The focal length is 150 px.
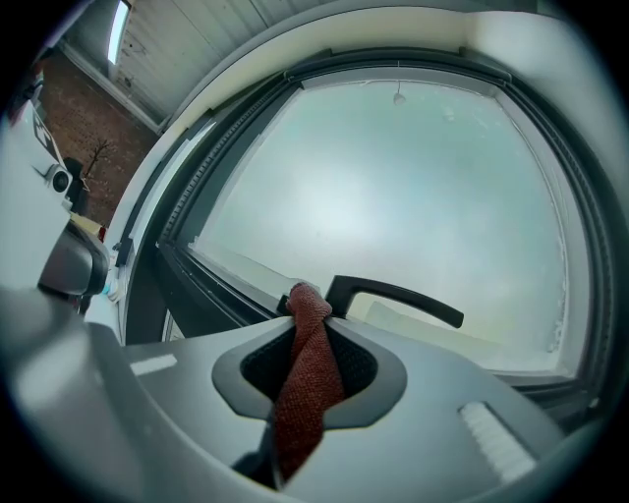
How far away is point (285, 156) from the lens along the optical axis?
0.31 m

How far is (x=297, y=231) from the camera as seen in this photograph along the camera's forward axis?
0.753 feet

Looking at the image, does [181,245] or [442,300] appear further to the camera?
[181,245]

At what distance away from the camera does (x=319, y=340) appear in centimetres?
8.4

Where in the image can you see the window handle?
(393,294)

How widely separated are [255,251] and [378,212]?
0.679 feet

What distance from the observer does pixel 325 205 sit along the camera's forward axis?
0.747ft

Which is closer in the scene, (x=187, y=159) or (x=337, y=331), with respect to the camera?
(x=337, y=331)

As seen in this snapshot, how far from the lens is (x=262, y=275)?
22.4 cm

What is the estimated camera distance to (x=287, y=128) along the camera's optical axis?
1.205 ft

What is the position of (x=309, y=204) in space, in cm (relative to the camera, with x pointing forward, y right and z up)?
(23.9, -1.1, 6.8)

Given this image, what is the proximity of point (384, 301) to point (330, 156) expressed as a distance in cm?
26.4

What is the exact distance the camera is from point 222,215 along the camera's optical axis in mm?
327

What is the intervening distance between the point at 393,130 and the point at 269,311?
1.247 ft

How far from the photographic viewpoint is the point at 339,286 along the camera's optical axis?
0.15 m

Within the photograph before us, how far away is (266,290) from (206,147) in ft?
1.40

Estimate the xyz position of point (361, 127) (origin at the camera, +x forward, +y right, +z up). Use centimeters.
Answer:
(26.7, 9.9, 26.0)

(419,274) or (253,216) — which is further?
(253,216)
